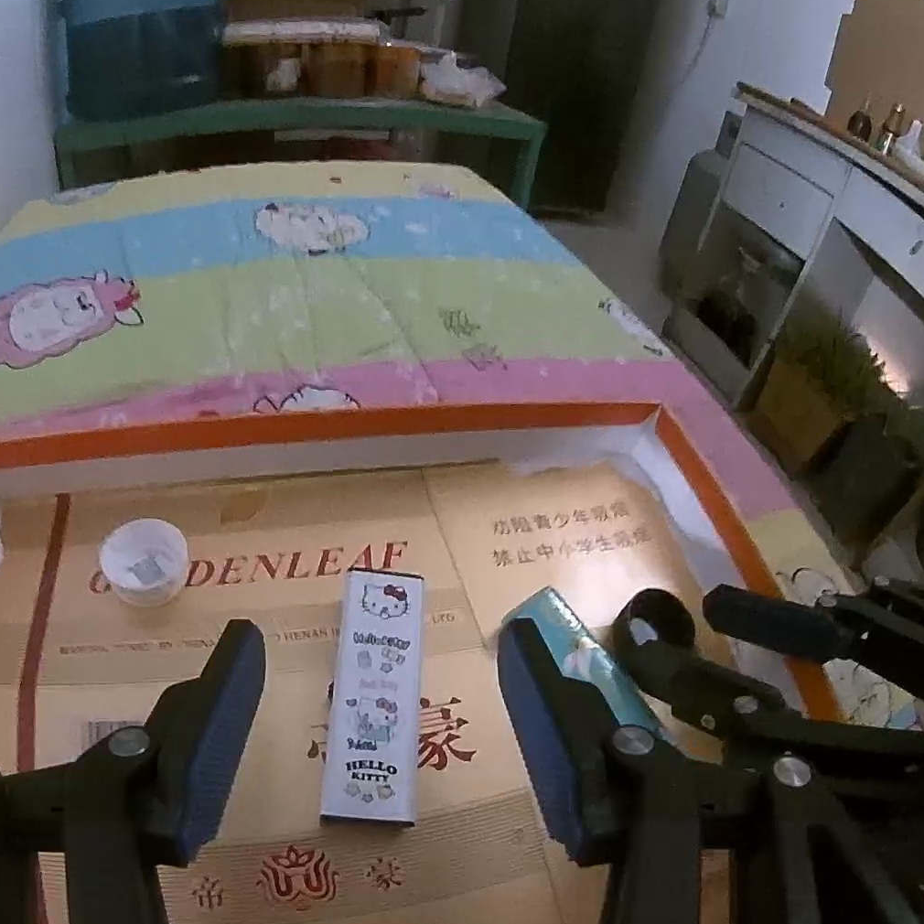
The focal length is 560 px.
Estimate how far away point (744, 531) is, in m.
0.19
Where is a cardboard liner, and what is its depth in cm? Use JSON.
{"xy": [483, 898], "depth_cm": 12.5}
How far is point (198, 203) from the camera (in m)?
0.42
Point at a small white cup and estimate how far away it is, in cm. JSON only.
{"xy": [141, 562], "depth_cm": 17.3}
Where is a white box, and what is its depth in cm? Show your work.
Location: (371, 698)
Endpoints: (333, 693), (420, 699)
Span in the image = sqrt((420 - 333)^2 + (699 - 693)^2) = 87 px
Actual span ≈ 2.4 cm
Distance = focal length * actual span / span in the image = 560 * 2.4 / 87 = 15.4 cm
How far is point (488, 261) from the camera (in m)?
0.39
